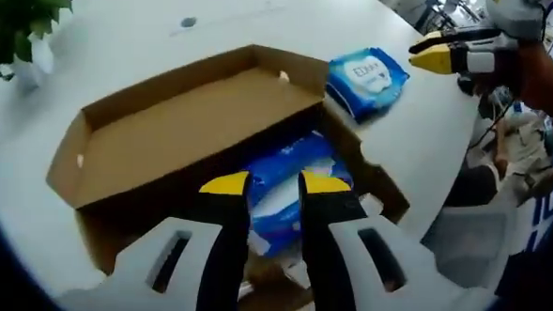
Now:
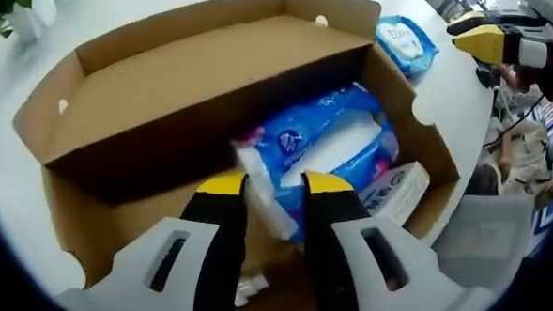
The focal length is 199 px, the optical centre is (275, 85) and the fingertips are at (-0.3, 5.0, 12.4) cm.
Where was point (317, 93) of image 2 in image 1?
[281, 143]
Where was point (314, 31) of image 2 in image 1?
[278, 88]
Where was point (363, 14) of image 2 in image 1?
[315, 73]
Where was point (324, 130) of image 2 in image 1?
[283, 174]
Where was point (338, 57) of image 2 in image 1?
[294, 116]
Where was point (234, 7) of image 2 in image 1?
[211, 67]
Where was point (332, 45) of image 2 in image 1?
[290, 106]
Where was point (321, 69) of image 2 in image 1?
[281, 126]
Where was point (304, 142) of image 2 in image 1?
[266, 185]
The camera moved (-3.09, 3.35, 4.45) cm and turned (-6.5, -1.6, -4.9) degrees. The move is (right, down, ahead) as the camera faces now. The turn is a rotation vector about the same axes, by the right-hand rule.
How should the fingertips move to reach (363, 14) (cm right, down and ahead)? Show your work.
Same point in image 1: (315, 73)
Lens distortion: too large to triangulate
Estimated depth ≈ 16.9 cm
Right of the camera ≈ 8.5 cm
Down from the camera ≈ -6.8 cm
Offset = (right, down, depth) - fingertips = (8.5, -6.8, 16.9) - (-0.3, 5.0, 12.4) = (8.8, -11.8, 4.5) cm
Is that point where the fingertips would close? no
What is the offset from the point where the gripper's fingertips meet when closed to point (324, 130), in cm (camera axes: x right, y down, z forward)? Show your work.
Same point in image 1: (283, 174)
Lens distortion: small
With the camera's turn undone = (283, 174) rotated by (6.5, 1.6, 4.9) degrees = (282, 149)
Shift in x = 282 - 324 = -42 px
Pixels from centre = 282 - 275 = 7 px
Depth = (focal length × move right - pixels from centre × move ahead) / shift = (199 × (-3.09) - 7 × 4.45) / (-42) = (-614.91 - 31.15) / (-42) = -646.06 / (-42) = 15.4 cm
Right of the camera ≈ 3.9 cm
Down from the camera ≈ 3.6 cm
Offset = (right, down, depth) - fingertips = (3.9, 3.6, 15.4) - (-0.3, 5.0, 12.4) = (4.2, -1.4, 3.0) cm
Is that point where the fingertips would close? no
